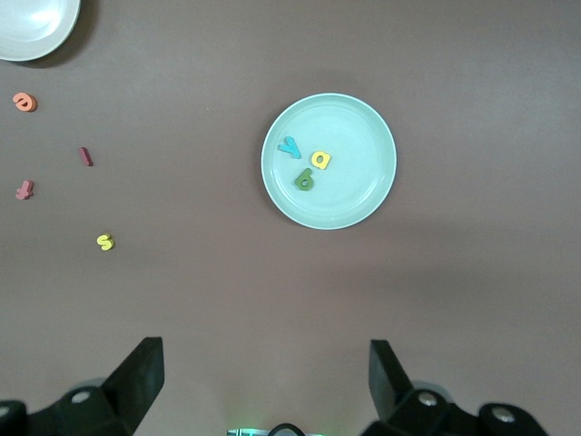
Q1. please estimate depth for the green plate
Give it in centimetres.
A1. Roughly 54.1 centimetres.

